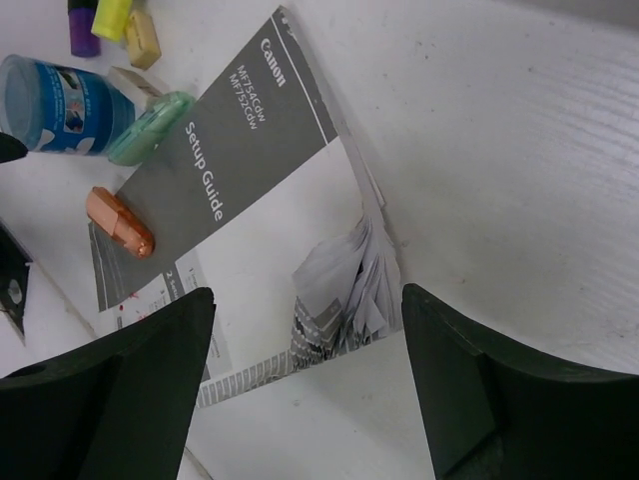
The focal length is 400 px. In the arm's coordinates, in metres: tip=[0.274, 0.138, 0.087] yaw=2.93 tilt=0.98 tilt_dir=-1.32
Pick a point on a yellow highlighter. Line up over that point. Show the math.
Yellow highlighter: at (112, 14)
Going straight down, the gripper lands at: (333, 287)
Error right in the picture ≈ -0.189 m
Error up in the picture ≈ 0.176 m
Picture right, in the arm's axes = (cos(yaw), sin(yaw)) = (cos(2.93), sin(2.93)) = (-0.978, 0.210)
Picture up, in the arm's axes = (-sin(yaw), cos(yaw)) = (-0.210, -0.978)
Move = error right * picture right + error up * picture up = -0.189 * (-0.978, 0.210) + 0.176 * (-0.210, -0.978) = (0.148, -0.212) m
New position = tip + move = (0.274, 0.138) + (0.148, -0.212) = (0.422, -0.074) m
Length of the move = sqrt(0.148^2 + (-0.212)^2) = 0.259 m
Already lined up (within 0.02 m)? 0.259 >= 0.02, so no
